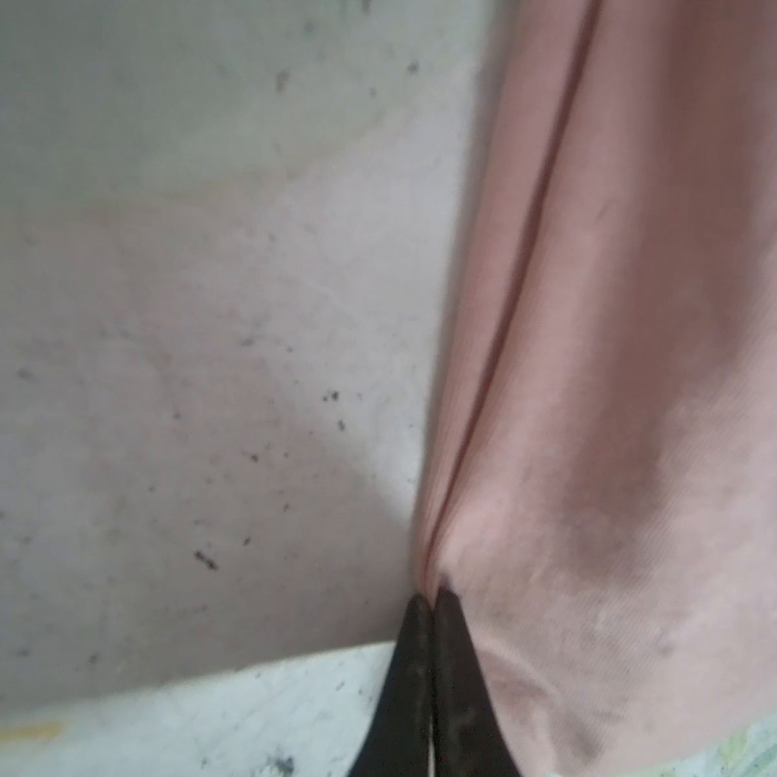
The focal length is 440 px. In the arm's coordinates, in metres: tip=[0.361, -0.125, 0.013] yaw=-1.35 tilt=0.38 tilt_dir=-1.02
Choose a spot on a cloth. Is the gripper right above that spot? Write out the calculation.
Cloth: pixel (759, 368)
Where the gripper would land: (426, 613)
Error right in the image ≈ 0.045 m
Error up in the image ≈ 0.058 m
Image right, in the arm's axes = (cos(yaw), sin(yaw)) = (cos(-1.35), sin(-1.35)) = (0.219, -0.976)
Image up, in the arm's axes = (-sin(yaw), cos(yaw)) = (0.976, 0.219)
Move = error right · image right + error up · image up = 0.045 · (0.219, -0.976) + 0.058 · (0.976, 0.219) = (0.066, -0.031) m
Target = tip + move = (0.361, -0.125) + (0.066, -0.031) = (0.427, -0.156) m
Distance to move = √(0.066² + (-0.031)²) = 0.073 m
Lined up (within 0.02 m)? 0.073 ≥ 0.02, so no
